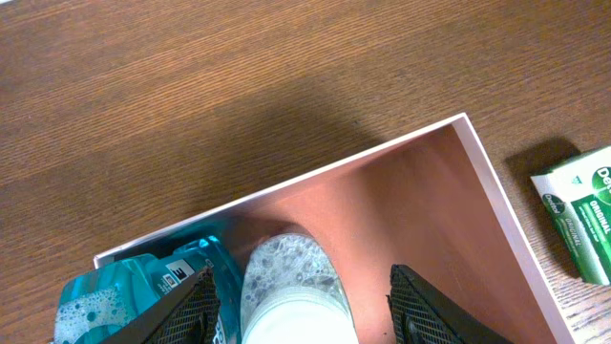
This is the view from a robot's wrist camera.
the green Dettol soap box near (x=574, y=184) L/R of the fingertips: right
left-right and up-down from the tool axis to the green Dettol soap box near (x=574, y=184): right 19 centimetres; down 3 centimetres
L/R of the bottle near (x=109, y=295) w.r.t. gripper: left
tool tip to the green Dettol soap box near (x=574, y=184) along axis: 12 centimetres
